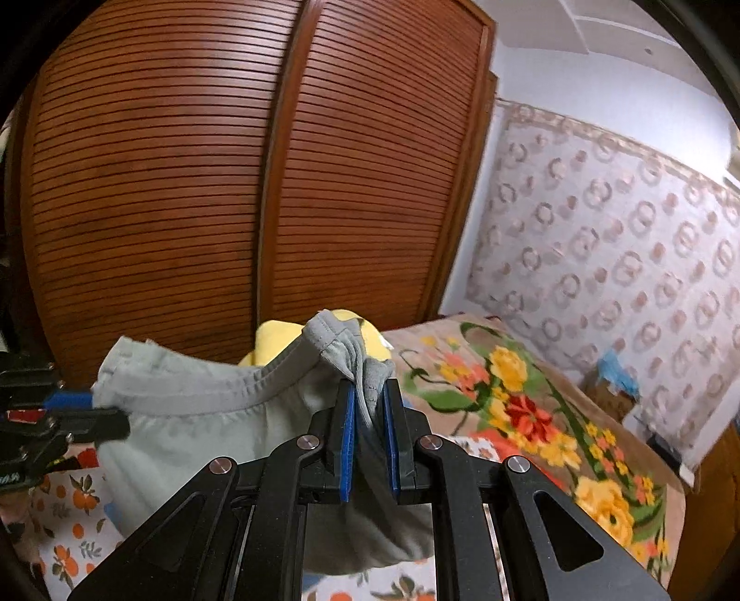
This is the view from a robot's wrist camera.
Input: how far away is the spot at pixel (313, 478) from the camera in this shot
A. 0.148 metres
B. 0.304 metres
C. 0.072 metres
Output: C
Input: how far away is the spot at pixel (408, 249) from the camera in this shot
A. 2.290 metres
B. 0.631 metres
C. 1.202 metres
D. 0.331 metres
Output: C
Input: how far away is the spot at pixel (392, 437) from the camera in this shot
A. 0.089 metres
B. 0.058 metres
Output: A
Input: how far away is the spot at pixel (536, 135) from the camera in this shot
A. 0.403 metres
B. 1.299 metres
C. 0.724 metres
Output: B
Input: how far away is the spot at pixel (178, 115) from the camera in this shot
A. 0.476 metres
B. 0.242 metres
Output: A
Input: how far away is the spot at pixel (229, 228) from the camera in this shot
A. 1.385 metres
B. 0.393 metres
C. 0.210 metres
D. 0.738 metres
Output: D
